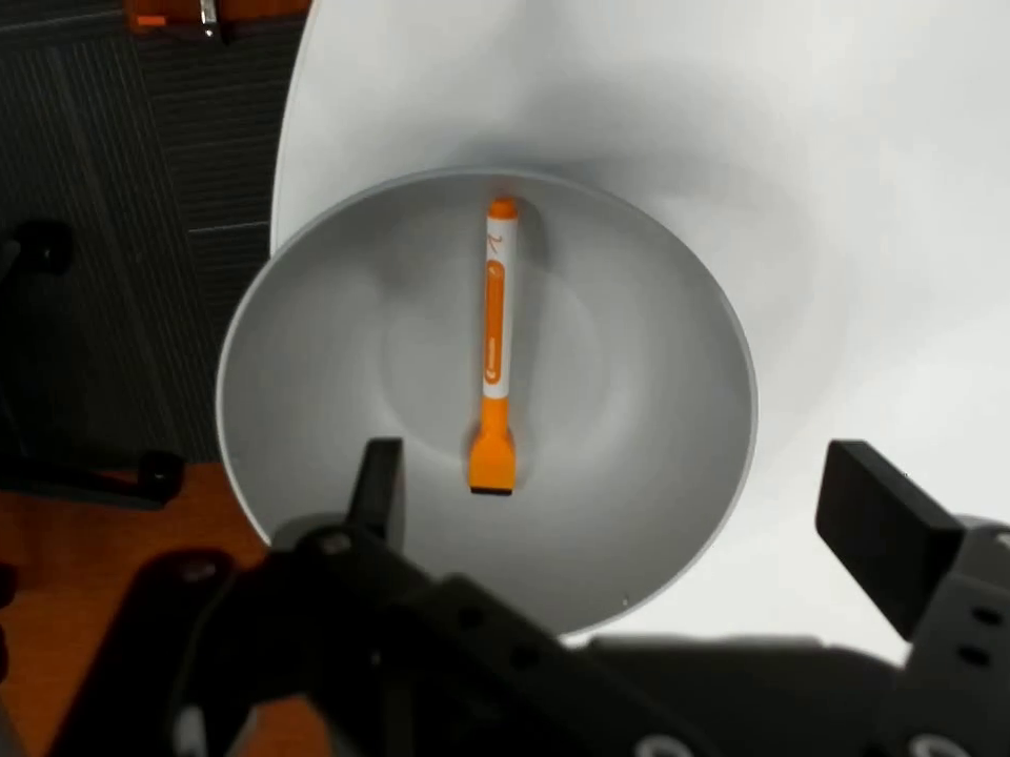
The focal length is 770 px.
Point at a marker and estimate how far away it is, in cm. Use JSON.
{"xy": [498, 336], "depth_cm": 28.4}
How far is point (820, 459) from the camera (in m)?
0.319
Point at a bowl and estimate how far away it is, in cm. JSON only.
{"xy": [649, 368], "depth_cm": 29.3}
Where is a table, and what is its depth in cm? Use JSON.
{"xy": [921, 231], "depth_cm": 27.6}
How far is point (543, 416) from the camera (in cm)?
31.5
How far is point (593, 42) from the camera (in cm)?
25.6
